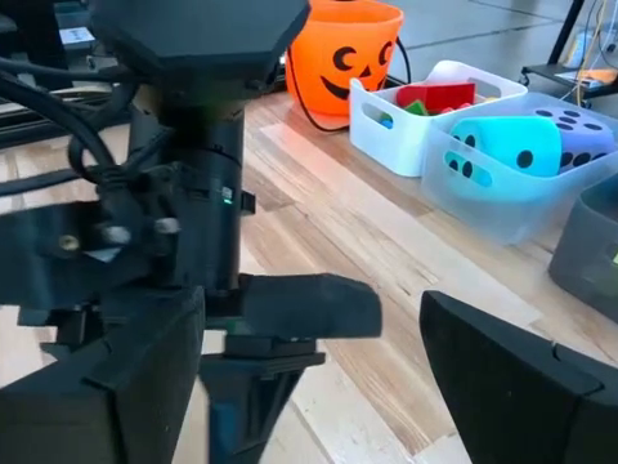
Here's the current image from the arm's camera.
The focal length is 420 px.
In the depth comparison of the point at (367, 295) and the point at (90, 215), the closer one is the point at (90, 215).
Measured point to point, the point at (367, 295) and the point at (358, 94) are 42cm apart.
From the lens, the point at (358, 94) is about 53cm away.
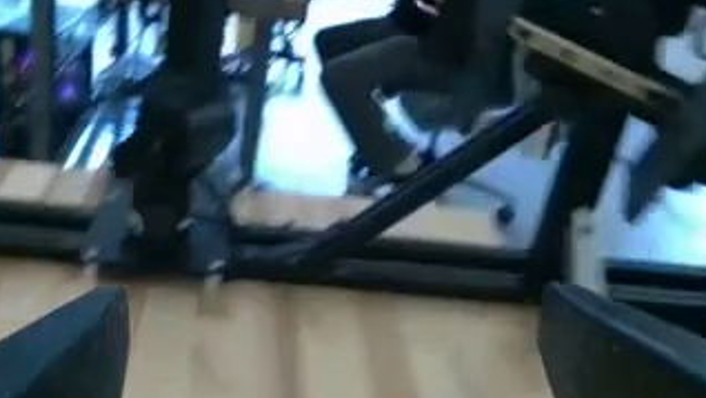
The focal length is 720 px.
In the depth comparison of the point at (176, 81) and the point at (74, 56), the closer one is the point at (176, 81).
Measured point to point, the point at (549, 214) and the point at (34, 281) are 45cm apart.
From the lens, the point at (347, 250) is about 64cm away.
